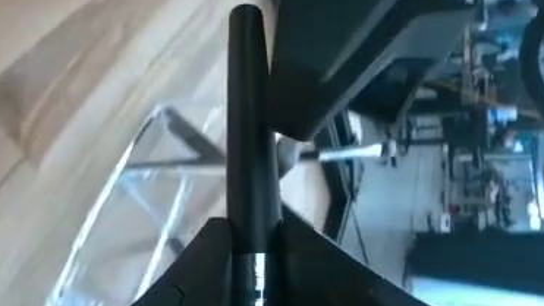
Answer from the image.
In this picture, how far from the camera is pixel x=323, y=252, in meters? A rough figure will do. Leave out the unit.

0.09

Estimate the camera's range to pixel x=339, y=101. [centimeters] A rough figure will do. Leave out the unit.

10

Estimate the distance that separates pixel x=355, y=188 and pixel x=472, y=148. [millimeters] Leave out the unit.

4200

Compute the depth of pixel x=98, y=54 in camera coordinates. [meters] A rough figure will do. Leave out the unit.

0.22

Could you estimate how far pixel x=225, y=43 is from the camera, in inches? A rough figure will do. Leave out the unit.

13

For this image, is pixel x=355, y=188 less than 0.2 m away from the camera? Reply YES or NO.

NO

